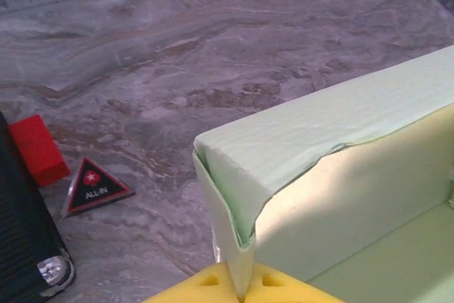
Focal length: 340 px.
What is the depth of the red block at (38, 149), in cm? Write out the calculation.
True size ~ 6.6 cm
Edge pixels: (23, 120), (55, 181)
Size in the image = sqrt((55 - 23)**2 + (181 - 120)**2) = 69 px
Depth = focal length * true size / size in the image = 340 * 6.6 / 69 = 32.5 cm
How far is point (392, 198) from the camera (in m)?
0.17
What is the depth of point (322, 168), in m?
0.14
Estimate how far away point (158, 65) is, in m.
0.42
